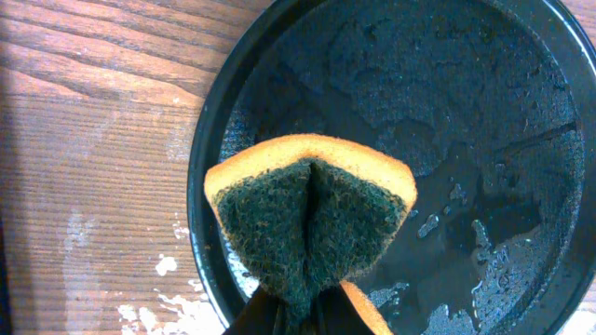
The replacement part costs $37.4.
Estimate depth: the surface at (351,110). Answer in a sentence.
The photo places the surface at (351,110) at a depth of 22.8 cm.
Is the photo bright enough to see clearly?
Yes, the scene is well lit and easy to see.
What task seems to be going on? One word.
Cleaning
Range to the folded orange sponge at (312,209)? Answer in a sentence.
Measured from the camera, the folded orange sponge at (312,209) is 7.1 cm away.
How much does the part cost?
The part costs $37.4.
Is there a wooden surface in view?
Yes, a wooden surface is in view.
